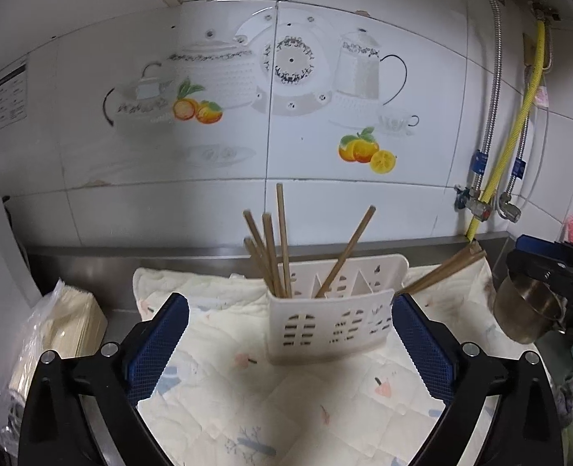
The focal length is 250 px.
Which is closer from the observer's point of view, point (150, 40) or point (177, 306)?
point (177, 306)

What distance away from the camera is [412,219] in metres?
0.42

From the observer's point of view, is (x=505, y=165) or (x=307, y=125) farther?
(x=505, y=165)

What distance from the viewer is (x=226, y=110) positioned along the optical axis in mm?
285

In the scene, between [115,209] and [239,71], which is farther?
[115,209]

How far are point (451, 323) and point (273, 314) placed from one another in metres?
0.36

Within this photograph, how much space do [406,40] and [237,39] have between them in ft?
0.79

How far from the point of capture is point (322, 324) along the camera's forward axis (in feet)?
0.94

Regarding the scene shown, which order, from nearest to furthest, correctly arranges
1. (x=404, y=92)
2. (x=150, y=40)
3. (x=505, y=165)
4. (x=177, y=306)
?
1. (x=177, y=306)
2. (x=150, y=40)
3. (x=404, y=92)
4. (x=505, y=165)

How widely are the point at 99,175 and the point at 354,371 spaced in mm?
468

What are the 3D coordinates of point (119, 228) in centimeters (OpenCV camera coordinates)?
(-26.2, -0.5, 33.6)

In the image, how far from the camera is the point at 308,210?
0.38m

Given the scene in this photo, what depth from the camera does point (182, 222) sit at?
13.89 inches

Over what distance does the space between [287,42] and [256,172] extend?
0.18 metres

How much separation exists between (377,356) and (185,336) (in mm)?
294

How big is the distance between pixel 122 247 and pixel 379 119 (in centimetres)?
44.5

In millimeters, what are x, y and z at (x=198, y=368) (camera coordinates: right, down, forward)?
(-122, 189, 302)

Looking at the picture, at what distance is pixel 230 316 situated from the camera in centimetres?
38.0

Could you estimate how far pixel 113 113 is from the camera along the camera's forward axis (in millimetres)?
252

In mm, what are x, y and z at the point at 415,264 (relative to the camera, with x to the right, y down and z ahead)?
(247, 63, 441)

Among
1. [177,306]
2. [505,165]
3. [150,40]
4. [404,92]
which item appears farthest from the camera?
[505,165]

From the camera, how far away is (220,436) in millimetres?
223

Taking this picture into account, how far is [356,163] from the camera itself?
0.35m
